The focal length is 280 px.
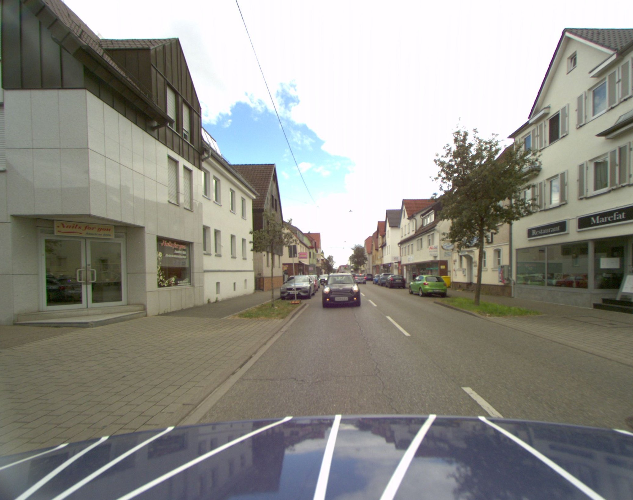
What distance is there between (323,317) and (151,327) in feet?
18.1

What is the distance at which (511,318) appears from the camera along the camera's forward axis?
894 cm

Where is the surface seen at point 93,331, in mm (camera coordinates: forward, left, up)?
(7608, 5742, -2163)

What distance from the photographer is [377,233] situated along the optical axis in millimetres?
73050

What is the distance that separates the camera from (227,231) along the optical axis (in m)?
16.6

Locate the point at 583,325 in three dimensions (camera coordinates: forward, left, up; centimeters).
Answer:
(747, -794, -222)

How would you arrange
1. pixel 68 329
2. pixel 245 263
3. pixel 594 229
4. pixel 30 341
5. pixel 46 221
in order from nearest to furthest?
1. pixel 30 341
2. pixel 68 329
3. pixel 46 221
4. pixel 594 229
5. pixel 245 263

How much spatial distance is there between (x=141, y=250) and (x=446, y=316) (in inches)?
429

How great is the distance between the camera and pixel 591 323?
25.2ft

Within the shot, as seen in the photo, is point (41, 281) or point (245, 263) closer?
point (41, 281)

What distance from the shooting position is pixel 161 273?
11218 mm

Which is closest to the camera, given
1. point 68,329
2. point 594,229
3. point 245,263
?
point 68,329

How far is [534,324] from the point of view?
7.94 metres

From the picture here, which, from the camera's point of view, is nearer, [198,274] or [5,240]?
[5,240]

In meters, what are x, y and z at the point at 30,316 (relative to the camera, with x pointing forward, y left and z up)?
(8.14, 7.71, -1.86)

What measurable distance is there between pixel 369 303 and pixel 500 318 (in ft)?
21.5

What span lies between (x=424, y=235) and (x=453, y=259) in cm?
835

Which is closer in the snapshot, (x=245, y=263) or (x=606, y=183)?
(x=606, y=183)

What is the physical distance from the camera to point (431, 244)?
1091 inches

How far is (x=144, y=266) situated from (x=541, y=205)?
1652 centimetres

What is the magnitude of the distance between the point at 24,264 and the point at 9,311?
1.26 metres

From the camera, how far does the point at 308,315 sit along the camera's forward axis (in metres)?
11.1

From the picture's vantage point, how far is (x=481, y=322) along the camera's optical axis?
28.9 feet
